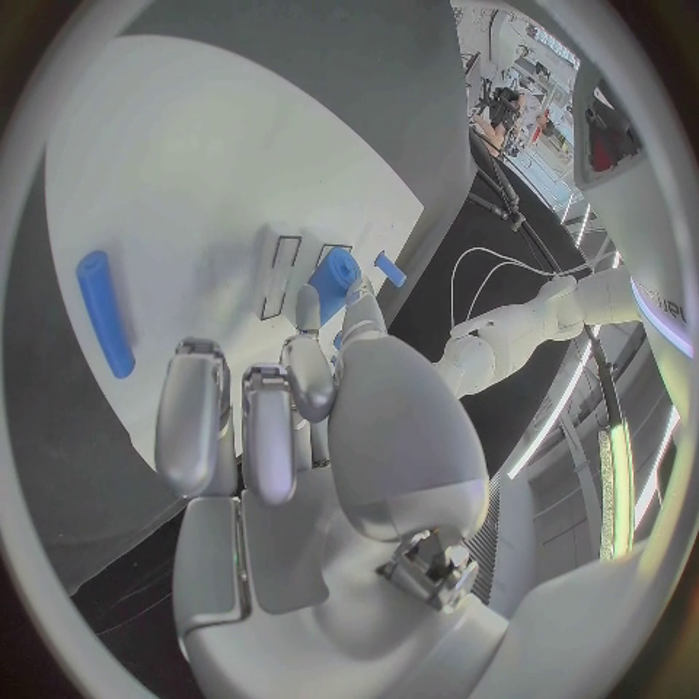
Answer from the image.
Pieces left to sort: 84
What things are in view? A robot hand, blue cylindrical pieces, white blocks with dark outlines, a white table, a white robot arm and a cluttered background are in view.
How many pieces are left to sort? 84 pieces
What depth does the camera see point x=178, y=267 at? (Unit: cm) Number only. 7.1
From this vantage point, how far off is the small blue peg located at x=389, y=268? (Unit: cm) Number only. 22.7
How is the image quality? Slightly soft, with fisheye distortion
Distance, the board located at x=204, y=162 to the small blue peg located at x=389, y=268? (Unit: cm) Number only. 20.7
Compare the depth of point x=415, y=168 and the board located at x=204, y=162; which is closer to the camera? board located at x=204, y=162
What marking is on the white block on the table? It has a dark rectangular outline on its top.
